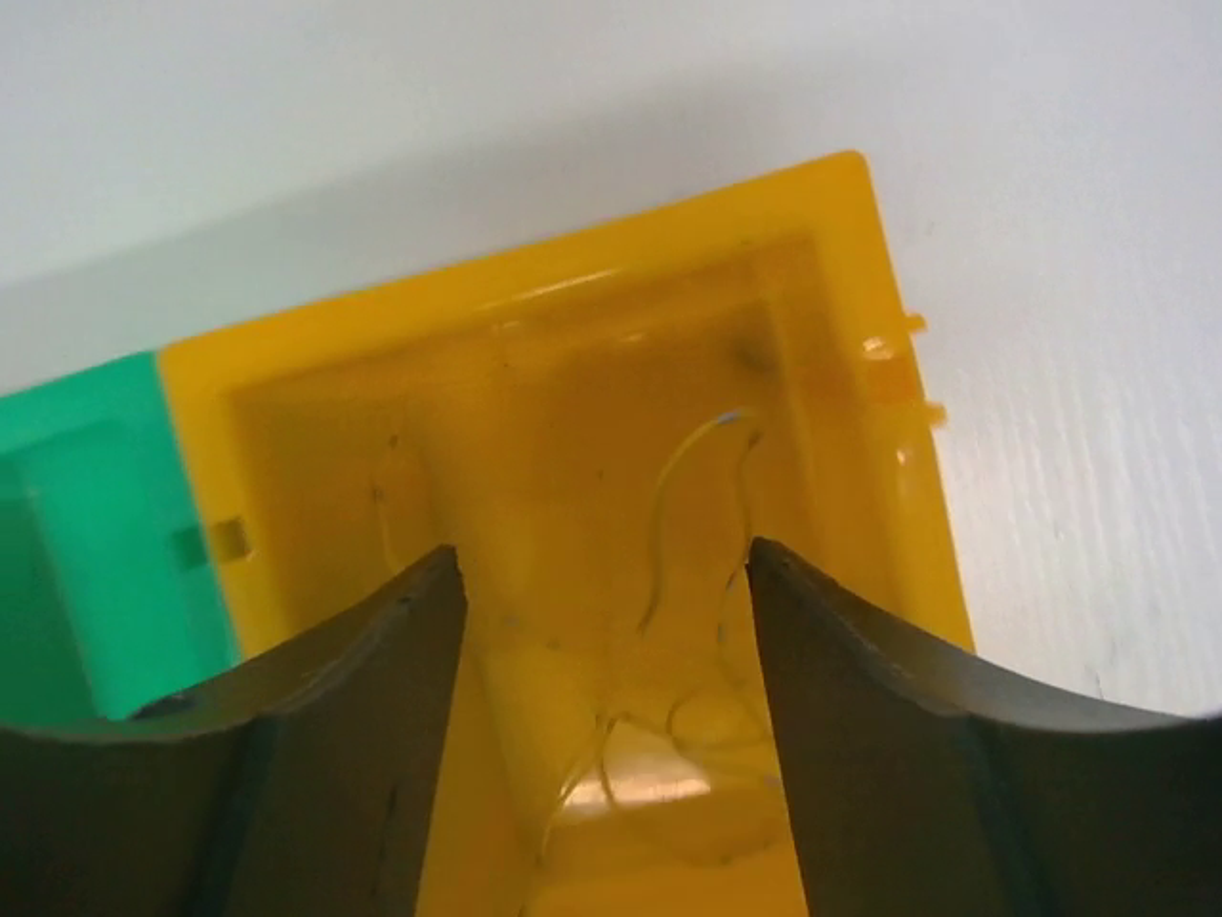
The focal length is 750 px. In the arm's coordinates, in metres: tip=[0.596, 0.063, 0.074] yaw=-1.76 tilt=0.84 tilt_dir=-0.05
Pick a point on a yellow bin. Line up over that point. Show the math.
Yellow bin: pixel (600, 405)
Going straight down, the gripper lands at: (635, 525)
Gap right in the image ~ -0.009 m
Gap up in the image ~ 0.032 m
Image right, in the arm's axes = (cos(yaw), sin(yaw)) = (cos(-1.76), sin(-1.76)) = (-0.188, -0.982)
Image up, in the arm's axes = (-sin(yaw), cos(yaw)) = (0.982, -0.188)
Move = gap right * image right + gap up * image up = -0.009 * (-0.188, -0.982) + 0.032 * (0.982, -0.188) = (0.033, 0.003) m
Target = tip + move = (0.596, 0.063) + (0.033, 0.003) = (0.629, 0.066) m
Distance to move = sqrt(0.033**2 + 0.003**2) = 0.033 m
Lined up to begin with (within 0.02 m)? 0.033 >= 0.02, so no
